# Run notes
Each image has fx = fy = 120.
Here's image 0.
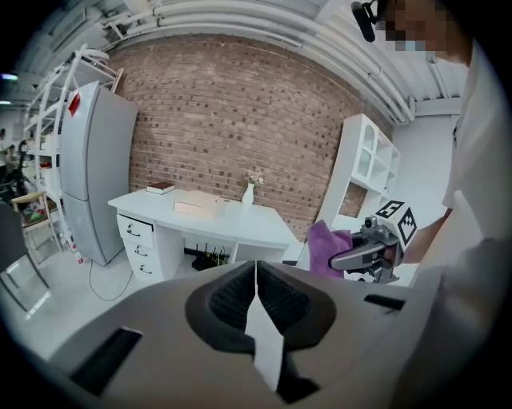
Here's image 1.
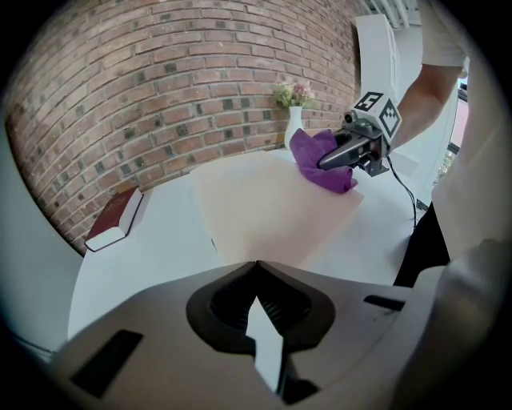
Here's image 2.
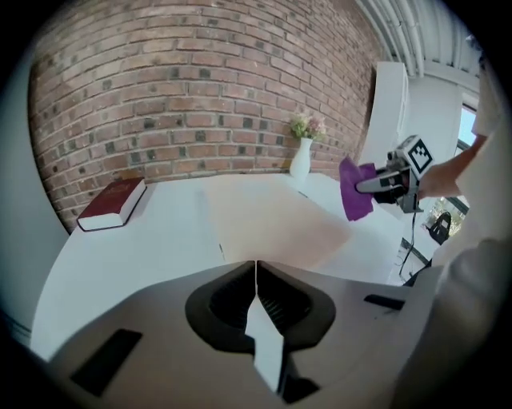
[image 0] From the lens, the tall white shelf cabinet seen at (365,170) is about 1.02 metres away.
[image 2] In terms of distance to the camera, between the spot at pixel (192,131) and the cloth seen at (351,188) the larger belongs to the spot at pixel (192,131).
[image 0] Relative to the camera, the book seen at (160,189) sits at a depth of 0.86 metres.
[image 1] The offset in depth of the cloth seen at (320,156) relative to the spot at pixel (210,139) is -0.25 metres.
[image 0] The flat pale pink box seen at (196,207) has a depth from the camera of 0.69 metres.
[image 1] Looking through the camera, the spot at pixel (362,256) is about 0.16 metres away.
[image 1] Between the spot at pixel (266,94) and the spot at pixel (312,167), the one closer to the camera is the spot at pixel (312,167).
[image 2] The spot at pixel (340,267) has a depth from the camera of 0.21 metres.
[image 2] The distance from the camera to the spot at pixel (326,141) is 0.73 metres.
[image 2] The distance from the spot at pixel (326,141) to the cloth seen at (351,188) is 0.69 metres.
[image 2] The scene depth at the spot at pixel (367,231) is 0.32 metres.
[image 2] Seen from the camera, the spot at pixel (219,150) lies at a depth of 0.48 metres.
